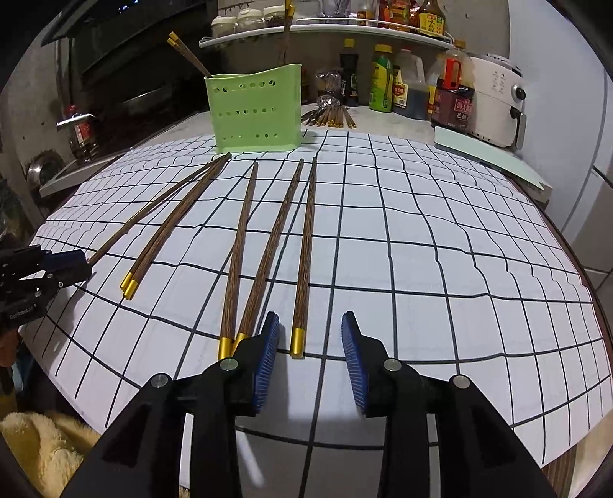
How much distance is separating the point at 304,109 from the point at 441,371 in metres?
0.71

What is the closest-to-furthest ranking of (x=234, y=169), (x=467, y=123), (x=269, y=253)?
(x=269, y=253)
(x=234, y=169)
(x=467, y=123)

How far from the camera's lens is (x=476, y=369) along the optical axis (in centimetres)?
10.3

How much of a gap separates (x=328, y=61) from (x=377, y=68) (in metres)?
0.17

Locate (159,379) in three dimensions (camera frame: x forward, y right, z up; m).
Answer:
(0.063, -0.053, -0.041)

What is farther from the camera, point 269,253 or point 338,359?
point 269,253

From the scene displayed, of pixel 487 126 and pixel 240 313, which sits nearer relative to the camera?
pixel 240 313

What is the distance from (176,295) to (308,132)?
37.4cm

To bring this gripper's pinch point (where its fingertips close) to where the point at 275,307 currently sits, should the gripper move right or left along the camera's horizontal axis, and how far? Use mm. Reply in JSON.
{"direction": "left", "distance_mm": 22}

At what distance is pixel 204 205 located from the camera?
0.22 meters

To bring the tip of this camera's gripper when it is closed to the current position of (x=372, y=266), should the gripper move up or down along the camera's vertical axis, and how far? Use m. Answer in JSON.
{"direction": "up", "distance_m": 0.033}

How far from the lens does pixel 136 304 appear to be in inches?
5.40

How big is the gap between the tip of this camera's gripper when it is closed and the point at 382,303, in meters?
0.05

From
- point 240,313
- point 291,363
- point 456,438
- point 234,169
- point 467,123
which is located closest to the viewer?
point 456,438

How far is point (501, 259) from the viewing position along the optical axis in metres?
0.16

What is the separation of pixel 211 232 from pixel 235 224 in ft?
0.07

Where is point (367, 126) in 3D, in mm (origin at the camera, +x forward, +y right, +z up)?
(450, 129, 299)

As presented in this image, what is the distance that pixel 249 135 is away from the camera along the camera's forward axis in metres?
0.31

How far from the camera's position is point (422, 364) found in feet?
0.36

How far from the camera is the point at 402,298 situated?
141 mm

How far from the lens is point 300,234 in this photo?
18.5cm

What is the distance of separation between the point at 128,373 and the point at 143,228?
15.5 cm

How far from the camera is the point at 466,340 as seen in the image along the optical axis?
0.381 ft

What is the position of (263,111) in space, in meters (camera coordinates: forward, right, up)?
(0.284, -0.065, 0.214)

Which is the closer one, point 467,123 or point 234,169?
point 234,169

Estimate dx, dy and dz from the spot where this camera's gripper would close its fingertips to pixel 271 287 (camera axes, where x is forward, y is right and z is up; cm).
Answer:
(2.1, -2.6, 2.0)

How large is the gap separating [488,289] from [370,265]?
0.10 meters
